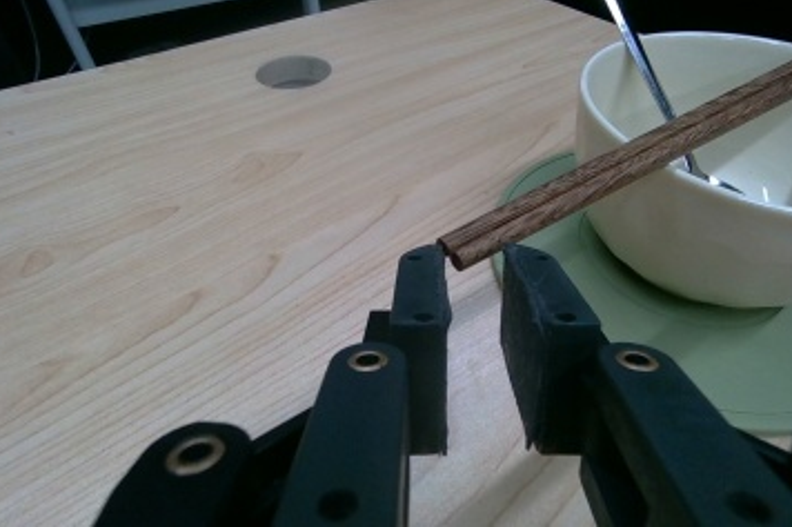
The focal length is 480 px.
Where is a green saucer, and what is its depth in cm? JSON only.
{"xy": [790, 365], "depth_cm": 16.6}
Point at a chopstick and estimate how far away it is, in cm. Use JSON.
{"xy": [612, 170], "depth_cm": 11.8}
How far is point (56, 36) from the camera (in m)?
1.406
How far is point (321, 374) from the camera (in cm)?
16.6
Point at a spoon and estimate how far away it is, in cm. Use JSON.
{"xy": [630, 36], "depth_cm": 19.1}
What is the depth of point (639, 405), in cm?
6.0
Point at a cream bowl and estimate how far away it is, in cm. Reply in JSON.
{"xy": [764, 247], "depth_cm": 13.2}
